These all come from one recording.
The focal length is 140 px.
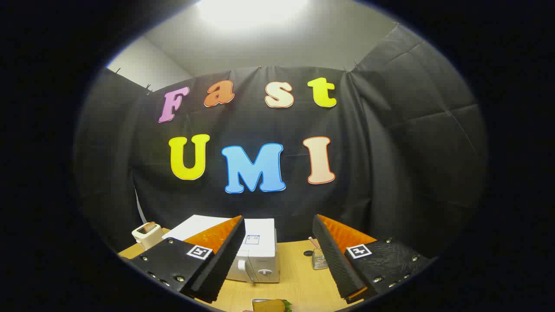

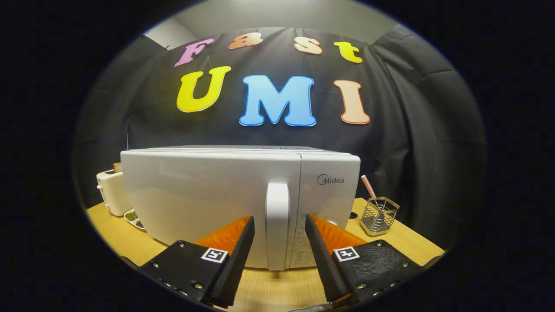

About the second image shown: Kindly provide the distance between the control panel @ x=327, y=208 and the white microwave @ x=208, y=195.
133mm
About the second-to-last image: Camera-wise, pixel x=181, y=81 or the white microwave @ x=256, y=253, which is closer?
the white microwave @ x=256, y=253
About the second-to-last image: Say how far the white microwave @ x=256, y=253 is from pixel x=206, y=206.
547mm
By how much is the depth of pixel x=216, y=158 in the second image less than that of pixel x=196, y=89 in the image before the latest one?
626mm
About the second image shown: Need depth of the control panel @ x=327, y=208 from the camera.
143mm
